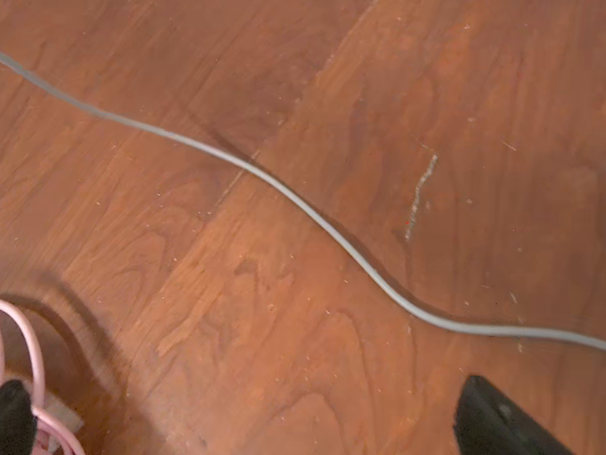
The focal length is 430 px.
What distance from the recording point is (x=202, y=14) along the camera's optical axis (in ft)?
1.09

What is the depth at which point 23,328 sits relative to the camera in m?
0.26

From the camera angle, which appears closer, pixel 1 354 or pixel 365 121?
pixel 1 354

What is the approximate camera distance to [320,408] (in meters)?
0.24

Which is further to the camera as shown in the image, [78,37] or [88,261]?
[78,37]

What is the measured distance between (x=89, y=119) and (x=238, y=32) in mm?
139

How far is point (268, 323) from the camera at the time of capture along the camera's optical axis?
25.5 cm

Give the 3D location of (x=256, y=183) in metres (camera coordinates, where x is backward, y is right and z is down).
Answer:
(-0.281, -0.032, -0.028)

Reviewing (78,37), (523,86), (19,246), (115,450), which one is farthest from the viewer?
(78,37)

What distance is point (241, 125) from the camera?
0.967ft

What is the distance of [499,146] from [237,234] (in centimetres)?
16.2

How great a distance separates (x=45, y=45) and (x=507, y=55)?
0.38 meters

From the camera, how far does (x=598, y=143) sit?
25.4cm

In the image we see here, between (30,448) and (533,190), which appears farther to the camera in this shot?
(533,190)

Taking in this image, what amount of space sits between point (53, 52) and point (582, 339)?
0.43m

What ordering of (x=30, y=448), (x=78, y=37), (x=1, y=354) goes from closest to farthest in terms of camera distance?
1. (x=30, y=448)
2. (x=1, y=354)
3. (x=78, y=37)

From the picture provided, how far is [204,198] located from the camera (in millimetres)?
284

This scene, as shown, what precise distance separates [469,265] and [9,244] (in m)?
0.31

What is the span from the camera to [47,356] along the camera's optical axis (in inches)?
10.63

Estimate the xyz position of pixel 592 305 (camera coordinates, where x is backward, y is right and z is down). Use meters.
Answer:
(-0.234, 0.135, 0.032)

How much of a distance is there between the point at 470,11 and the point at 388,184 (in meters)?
0.13

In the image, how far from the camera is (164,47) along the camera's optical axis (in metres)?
0.33

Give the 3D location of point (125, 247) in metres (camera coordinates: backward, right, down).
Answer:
(-0.283, -0.122, 0.012)
